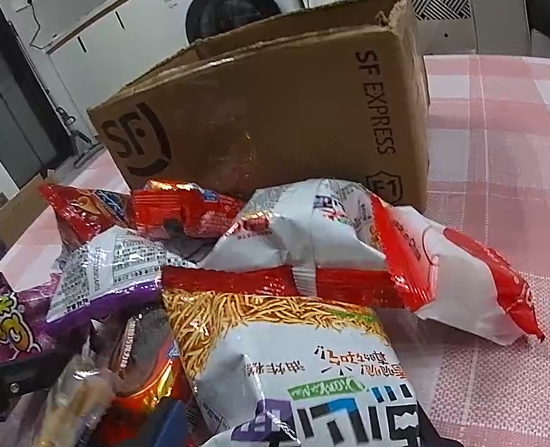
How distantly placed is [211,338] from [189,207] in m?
0.095

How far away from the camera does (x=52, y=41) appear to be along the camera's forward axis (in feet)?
6.704

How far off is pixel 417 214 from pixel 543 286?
6.4 cm

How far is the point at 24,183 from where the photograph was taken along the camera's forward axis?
7.004ft

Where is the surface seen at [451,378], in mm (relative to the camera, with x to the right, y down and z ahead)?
(61, 51, 114)

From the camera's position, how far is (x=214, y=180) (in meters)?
0.222

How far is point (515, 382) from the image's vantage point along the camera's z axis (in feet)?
0.342

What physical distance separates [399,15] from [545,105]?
0.193 metres

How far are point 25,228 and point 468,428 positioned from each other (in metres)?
1.537

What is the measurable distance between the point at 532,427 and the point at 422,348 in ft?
0.167

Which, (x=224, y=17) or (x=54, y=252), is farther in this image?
(x=224, y=17)

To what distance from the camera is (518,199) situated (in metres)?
0.176

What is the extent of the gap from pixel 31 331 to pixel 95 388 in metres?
0.081

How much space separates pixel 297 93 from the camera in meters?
0.167

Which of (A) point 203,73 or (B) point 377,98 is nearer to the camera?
(B) point 377,98

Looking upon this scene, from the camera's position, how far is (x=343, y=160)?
0.180 metres

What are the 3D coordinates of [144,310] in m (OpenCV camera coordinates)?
(-0.055, 0.035, 0.154)

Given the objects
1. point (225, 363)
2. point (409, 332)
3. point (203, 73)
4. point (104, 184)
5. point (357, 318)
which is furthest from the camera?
point (104, 184)

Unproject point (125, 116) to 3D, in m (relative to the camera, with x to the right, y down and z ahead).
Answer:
(-0.087, -0.067, 0.213)

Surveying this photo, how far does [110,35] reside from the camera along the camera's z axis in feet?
6.173

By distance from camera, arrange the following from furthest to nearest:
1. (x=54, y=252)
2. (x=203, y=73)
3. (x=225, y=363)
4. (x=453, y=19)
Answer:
(x=453, y=19)
(x=54, y=252)
(x=203, y=73)
(x=225, y=363)

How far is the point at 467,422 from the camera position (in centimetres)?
10.0

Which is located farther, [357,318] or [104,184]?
[104,184]
